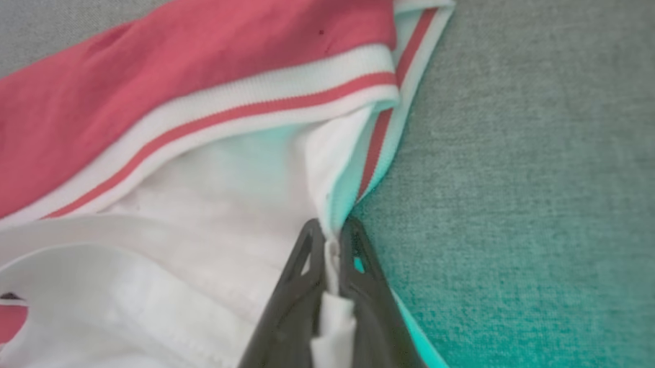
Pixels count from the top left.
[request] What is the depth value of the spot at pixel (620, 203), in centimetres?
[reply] 8.4 centimetres
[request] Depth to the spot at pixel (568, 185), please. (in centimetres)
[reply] 8.8 centimetres
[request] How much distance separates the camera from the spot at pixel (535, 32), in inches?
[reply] 3.9 inches
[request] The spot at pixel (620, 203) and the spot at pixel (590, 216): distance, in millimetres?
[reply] 7 millimetres
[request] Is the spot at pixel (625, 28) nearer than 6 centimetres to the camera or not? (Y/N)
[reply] N
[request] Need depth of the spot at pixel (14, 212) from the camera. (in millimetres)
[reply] 119 millimetres
